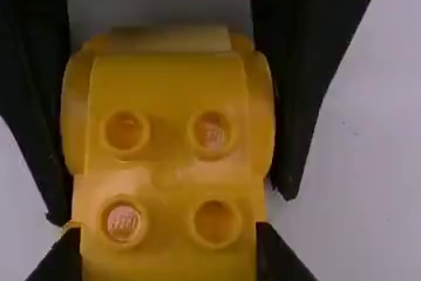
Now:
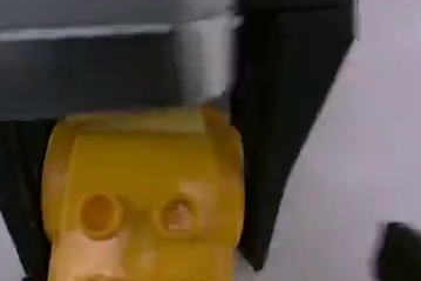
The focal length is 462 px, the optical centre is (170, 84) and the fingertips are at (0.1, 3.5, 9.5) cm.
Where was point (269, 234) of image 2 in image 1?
[303, 157]
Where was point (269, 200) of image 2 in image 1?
[301, 122]
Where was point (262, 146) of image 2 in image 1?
[292, 67]
